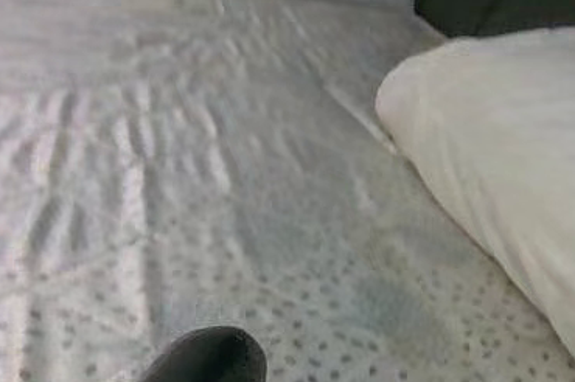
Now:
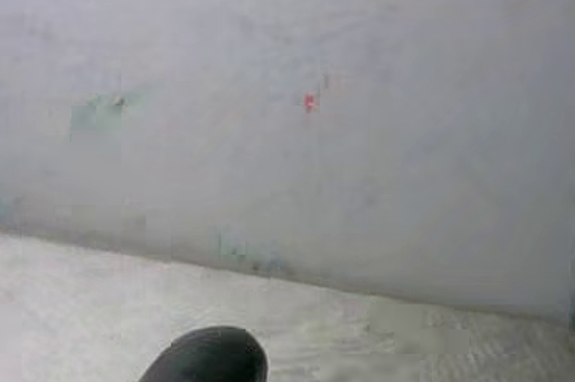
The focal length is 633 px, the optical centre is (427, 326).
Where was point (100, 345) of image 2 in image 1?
out of view
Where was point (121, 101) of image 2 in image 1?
out of view
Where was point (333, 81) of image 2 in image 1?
out of view
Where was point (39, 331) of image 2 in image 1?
out of view
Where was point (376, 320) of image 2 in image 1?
out of view
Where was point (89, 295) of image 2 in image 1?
out of view
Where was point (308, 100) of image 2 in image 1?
out of view
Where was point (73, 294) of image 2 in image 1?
out of view
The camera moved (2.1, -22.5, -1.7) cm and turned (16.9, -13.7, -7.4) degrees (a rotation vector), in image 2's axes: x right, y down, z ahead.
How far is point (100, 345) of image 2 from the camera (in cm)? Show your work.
Match in image 1: out of view, so can't triangulate
Estimated depth ≈ 93.3 cm
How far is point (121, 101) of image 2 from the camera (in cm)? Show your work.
Match in image 1: out of view, so can't triangulate
Estimated depth ≈ 123.0 cm
